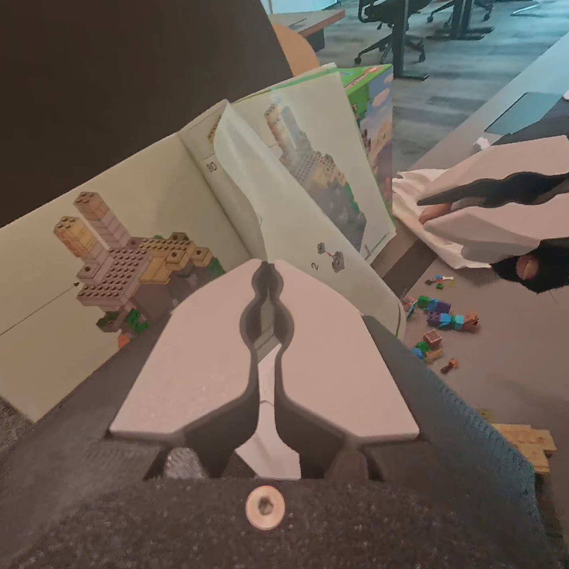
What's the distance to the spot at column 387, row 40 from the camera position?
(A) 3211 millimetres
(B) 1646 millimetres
A
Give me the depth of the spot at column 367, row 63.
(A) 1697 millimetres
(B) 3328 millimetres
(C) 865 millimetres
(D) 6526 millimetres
B
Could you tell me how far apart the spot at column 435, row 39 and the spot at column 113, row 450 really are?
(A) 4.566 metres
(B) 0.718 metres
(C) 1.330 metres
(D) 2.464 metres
A
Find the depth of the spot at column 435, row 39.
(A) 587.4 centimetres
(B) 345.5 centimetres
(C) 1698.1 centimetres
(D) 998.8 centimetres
B
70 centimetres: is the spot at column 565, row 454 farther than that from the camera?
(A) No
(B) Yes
A
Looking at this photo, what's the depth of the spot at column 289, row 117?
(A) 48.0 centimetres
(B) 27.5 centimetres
B
